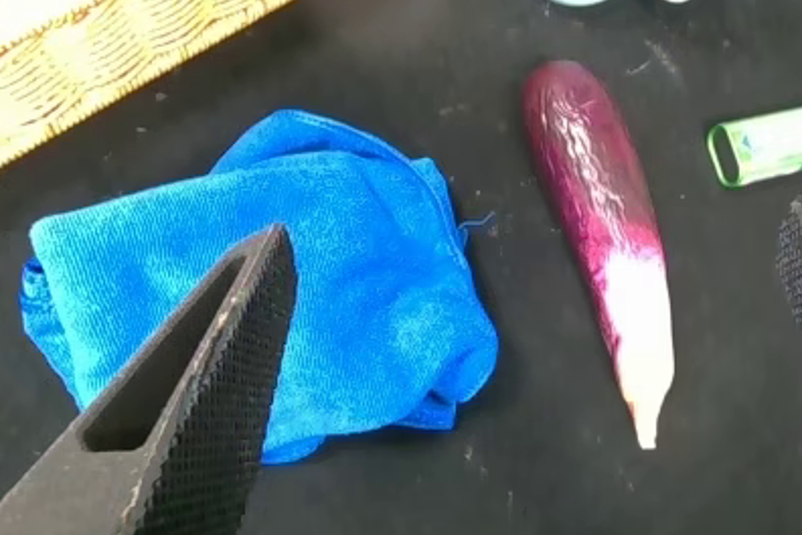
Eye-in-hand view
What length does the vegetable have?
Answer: 0.150 metres
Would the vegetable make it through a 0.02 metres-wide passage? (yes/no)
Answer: No
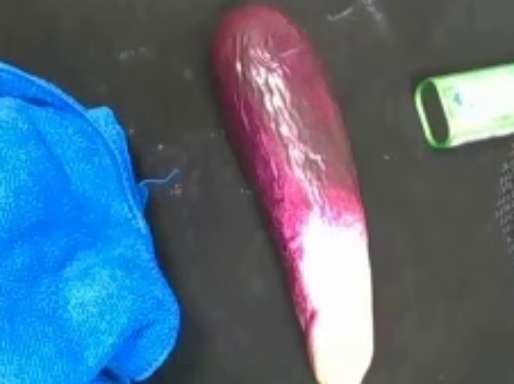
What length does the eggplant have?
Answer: 0.148 metres
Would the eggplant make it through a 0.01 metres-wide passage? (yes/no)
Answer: No
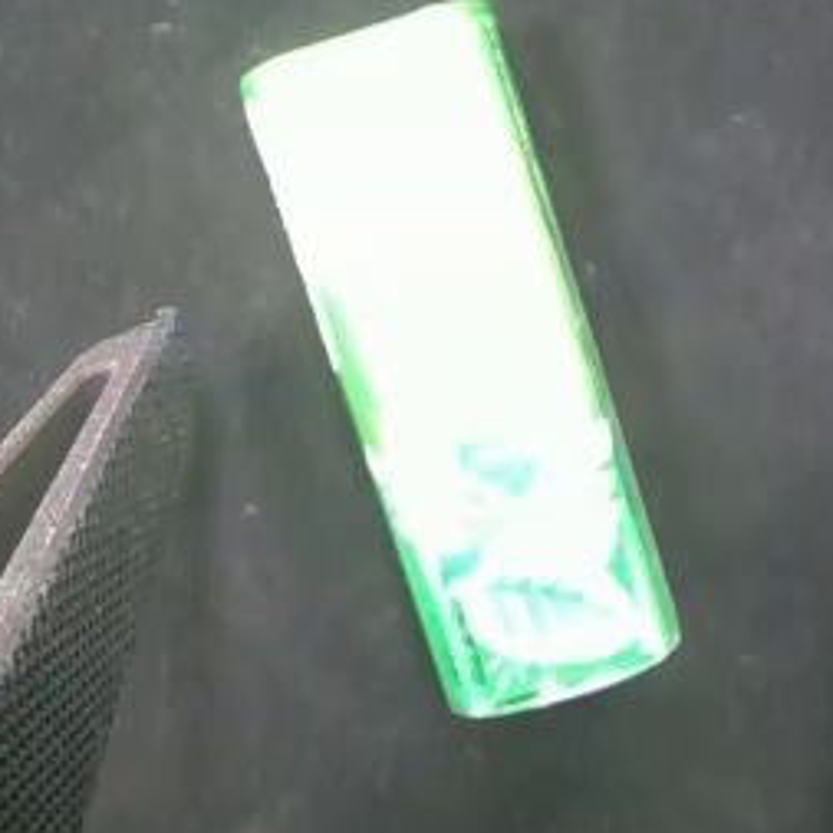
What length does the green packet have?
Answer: 0.077 metres
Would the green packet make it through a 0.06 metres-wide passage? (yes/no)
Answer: Yes
